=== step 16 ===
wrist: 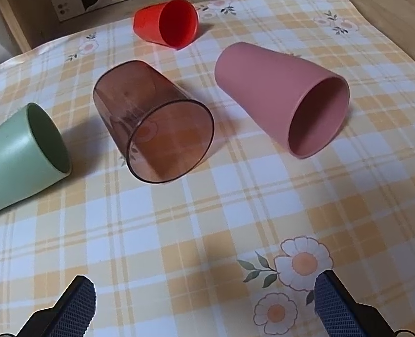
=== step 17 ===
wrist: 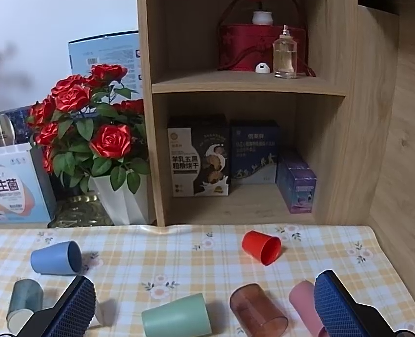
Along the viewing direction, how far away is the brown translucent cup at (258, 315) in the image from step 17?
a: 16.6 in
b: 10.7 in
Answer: a: 16.6 in
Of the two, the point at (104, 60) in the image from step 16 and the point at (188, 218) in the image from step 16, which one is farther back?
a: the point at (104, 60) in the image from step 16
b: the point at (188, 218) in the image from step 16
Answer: a: the point at (104, 60) in the image from step 16
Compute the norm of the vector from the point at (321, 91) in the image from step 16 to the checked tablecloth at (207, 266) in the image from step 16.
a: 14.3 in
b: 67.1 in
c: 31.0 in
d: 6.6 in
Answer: d: 6.6 in
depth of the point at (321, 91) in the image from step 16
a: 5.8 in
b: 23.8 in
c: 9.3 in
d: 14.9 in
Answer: c: 9.3 in
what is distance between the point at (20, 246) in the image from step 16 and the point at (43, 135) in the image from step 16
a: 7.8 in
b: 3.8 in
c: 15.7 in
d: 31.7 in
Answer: b: 3.8 in
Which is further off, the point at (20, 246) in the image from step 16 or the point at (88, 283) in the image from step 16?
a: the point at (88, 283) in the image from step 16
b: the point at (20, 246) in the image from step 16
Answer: b: the point at (20, 246) in the image from step 16
